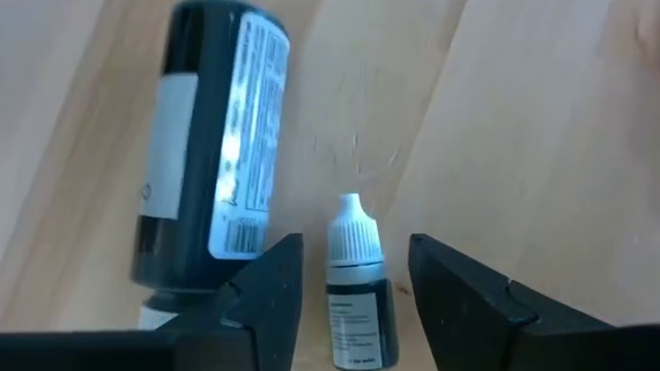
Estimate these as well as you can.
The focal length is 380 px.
[request] I need to know which of point (187,30) and point (542,75) is farther from the camera. Answer in a sentence.
[reply] Checking point (187,30) against point (542,75), the farther from the camera turns out to be point (542,75).
[request] how far point (97,29) from point (187,43)
Answer in a sentence.
[reply] The segment joining point (97,29) and point (187,43) has a length of 6.5cm.
[request] Could you estimate how far point (432,147) is from the camera? Answer in a sentence.
[reply] The distance from the camera to point (432,147) is 12.2cm.
[request] What depth does the camera see point (187,43) at? Answer in a sentence.
[reply] The depth at point (187,43) is 9.9cm.
[request] How far is point (97,29) from me, looking through this camera? Answer in a sentence.
[reply] Measured from the camera, point (97,29) is 13.8cm away.
